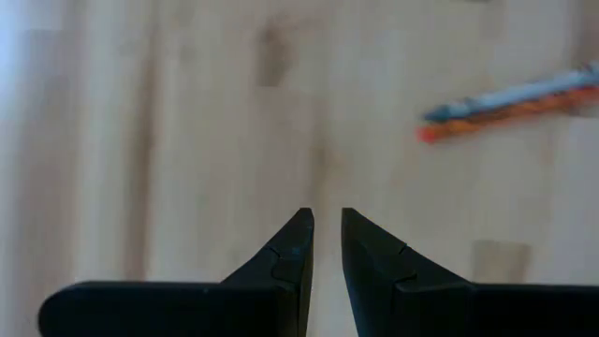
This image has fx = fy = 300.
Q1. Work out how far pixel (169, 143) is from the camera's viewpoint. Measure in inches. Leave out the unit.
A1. 6.8

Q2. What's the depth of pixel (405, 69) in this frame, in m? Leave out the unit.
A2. 0.163

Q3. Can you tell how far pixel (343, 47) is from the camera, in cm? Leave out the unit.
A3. 16.5

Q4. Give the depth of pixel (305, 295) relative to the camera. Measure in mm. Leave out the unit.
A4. 71

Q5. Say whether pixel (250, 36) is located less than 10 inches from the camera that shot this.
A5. yep

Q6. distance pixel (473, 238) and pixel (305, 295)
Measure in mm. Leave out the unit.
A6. 132

